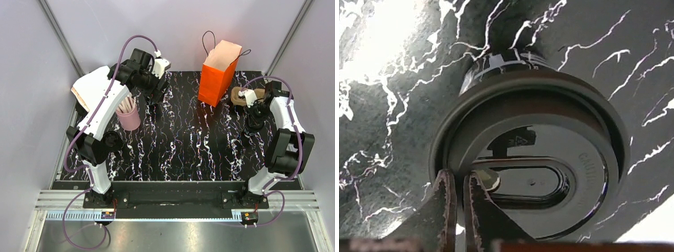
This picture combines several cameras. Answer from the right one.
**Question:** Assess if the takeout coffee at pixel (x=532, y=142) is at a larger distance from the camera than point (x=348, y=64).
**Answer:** No.

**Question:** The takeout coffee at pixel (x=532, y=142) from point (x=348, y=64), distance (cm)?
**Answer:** 14.8 centimeters.

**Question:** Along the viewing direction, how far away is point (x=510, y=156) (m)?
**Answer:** 0.142 meters.

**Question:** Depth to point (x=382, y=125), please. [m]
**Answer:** 0.243 meters.

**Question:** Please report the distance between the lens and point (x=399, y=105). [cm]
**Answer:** 23.8 centimeters.

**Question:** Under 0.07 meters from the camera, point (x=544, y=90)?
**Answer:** No.

